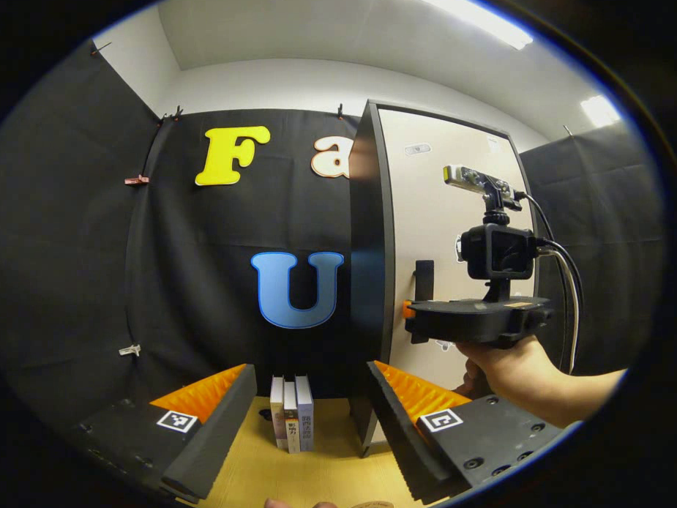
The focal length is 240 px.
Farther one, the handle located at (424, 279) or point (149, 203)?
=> Point (149, 203)
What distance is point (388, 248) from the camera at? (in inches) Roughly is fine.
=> 15 inches
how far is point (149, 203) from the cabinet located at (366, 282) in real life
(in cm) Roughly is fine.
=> 81 centimetres
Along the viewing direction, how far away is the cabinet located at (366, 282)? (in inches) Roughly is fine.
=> 19 inches
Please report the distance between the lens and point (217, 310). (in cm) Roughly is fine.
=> 71 centimetres
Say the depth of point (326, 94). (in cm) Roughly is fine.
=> 90 centimetres
